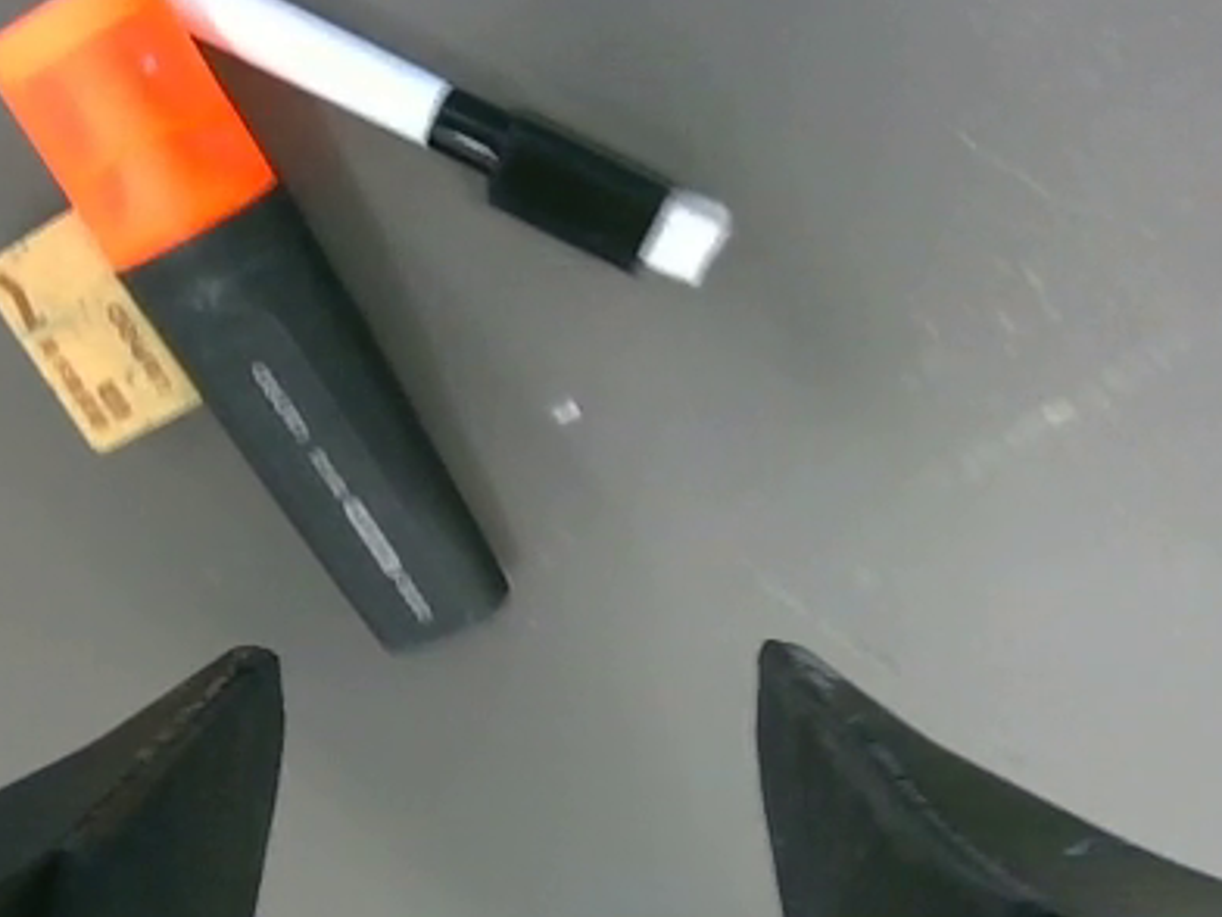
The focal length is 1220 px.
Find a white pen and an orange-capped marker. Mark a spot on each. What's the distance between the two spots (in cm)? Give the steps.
White pen: pixel (556, 179), depth ~ 16.1 cm
Orange-capped marker: pixel (104, 79), depth ~ 15.2 cm
Gap in the image plane ~ 5.8 cm
Depth gap = 16.1 - 15.2 = 0.9 cm
Total distance = sqrt(gap in the image plane**2 + depth gap**2) = sqrt(5.8**2 + 0.9**2) = 5.9 cm
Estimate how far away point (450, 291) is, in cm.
18.0
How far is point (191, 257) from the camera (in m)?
0.163
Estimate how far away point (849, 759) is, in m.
0.105
